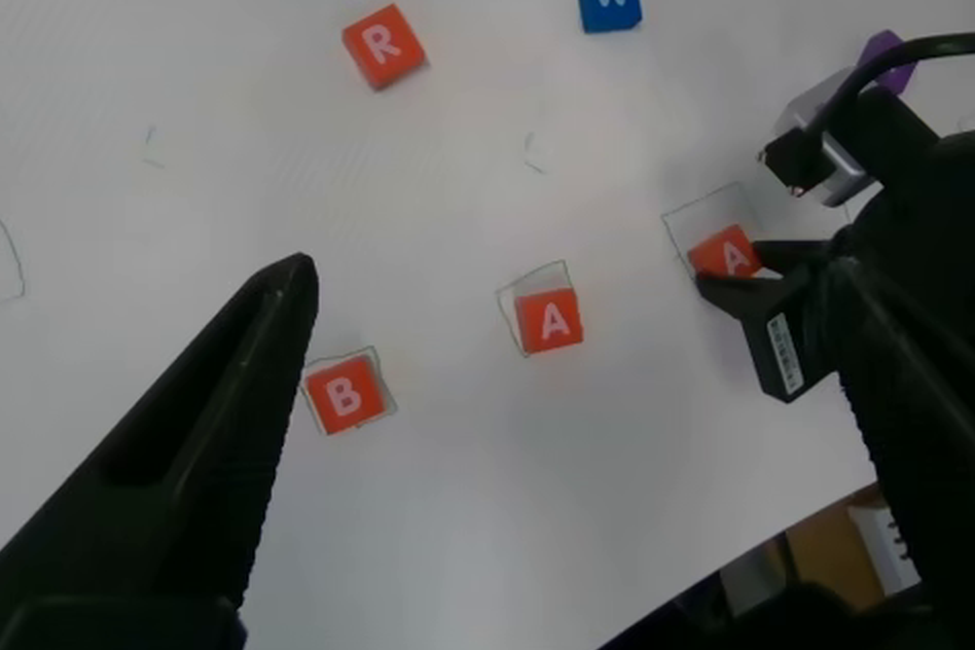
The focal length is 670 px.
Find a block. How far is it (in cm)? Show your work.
Position in the image: (383, 44)
Opposite edges: (367, 18), (400, 74)
Apparent size = √((400 - 367)² + (74 - 18)²) = 65 px
Physical size ≈ 3.1 cm
Depth = focal length × physical size / apparent size = 670 × 3.1 / 65 = 32.0 cm
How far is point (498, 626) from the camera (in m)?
0.353
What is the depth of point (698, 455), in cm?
38.7
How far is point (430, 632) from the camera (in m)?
0.344
